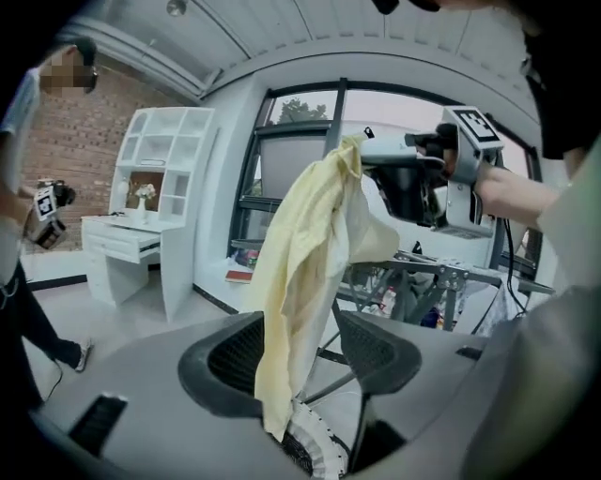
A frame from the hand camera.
Q1. Along the viewing direction, how far away is the spot at pixel <223, 307>?
A1. Looks like 1147 mm.

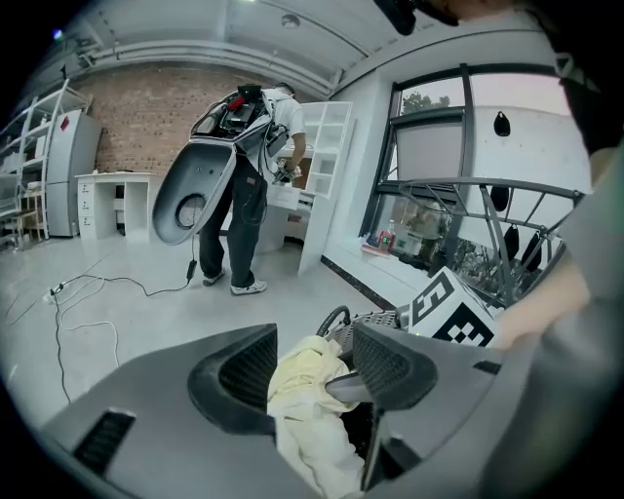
Q2. Along the viewing direction, how far away is the spot at pixel <389, 288>?
A2. Looks like 1031 mm.

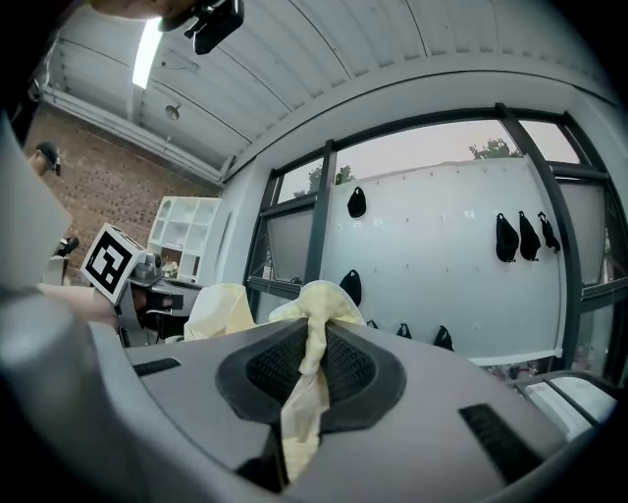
Q3. Along the viewing direction, how far away is the spot at pixel <288, 237>?
A3. Looks like 1448 mm.

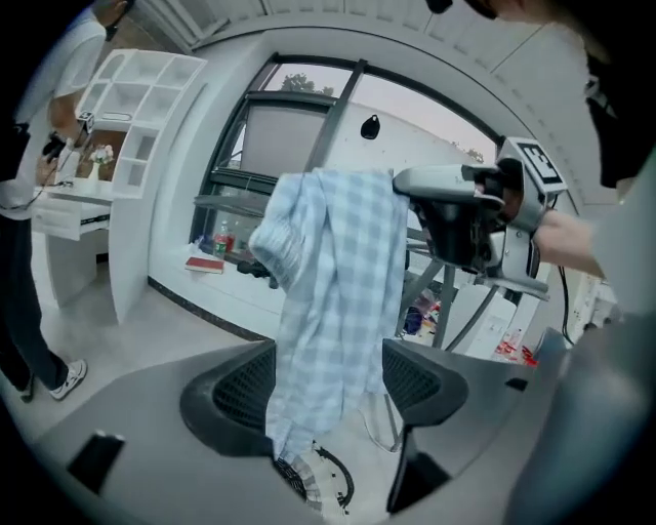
Q4. Along the viewing direction, how far away is the spot at pixel <254, 176>?
A4. Looks like 1000 mm.

